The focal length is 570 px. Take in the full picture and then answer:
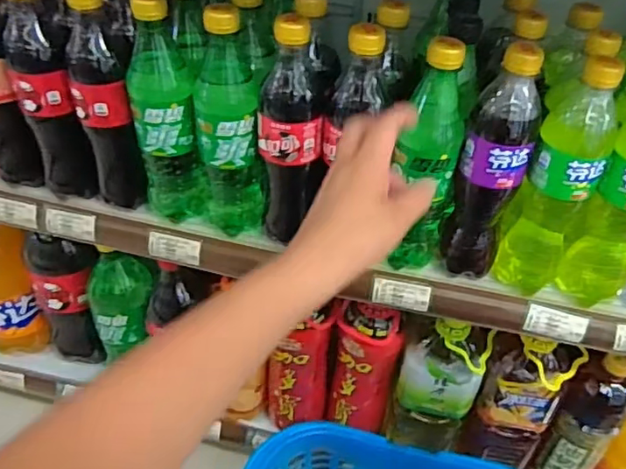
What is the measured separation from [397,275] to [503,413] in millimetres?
276

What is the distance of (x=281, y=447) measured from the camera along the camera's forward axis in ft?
2.547

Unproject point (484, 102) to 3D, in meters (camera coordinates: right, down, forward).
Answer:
(0.147, -0.113, 0.470)

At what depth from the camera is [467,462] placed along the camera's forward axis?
770 millimetres

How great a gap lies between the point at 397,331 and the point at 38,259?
1.592 feet

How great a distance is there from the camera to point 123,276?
0.813m

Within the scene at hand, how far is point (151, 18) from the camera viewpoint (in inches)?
19.12

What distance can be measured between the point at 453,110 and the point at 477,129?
2.8 cm

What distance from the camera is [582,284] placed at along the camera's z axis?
561 millimetres

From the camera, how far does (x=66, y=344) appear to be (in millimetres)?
914

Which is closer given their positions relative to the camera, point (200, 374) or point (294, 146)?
point (200, 374)

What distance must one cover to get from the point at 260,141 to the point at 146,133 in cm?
11.1

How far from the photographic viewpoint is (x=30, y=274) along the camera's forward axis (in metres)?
0.824

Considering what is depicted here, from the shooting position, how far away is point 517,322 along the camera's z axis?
22.58 inches

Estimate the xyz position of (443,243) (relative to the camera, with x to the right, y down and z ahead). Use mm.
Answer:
(136, 9, 578)

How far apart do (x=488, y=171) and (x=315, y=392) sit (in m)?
0.458

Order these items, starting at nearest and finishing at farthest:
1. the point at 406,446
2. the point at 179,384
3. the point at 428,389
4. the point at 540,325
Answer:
the point at 179,384 < the point at 540,325 < the point at 428,389 < the point at 406,446

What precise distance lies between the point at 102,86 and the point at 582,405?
0.667m

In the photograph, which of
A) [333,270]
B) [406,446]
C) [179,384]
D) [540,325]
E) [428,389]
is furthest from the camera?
[406,446]

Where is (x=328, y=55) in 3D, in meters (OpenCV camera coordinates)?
(0.016, -0.173, 0.539)

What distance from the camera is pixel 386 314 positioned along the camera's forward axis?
0.688 meters

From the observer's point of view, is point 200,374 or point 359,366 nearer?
point 200,374

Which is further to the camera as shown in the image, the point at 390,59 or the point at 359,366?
the point at 359,366
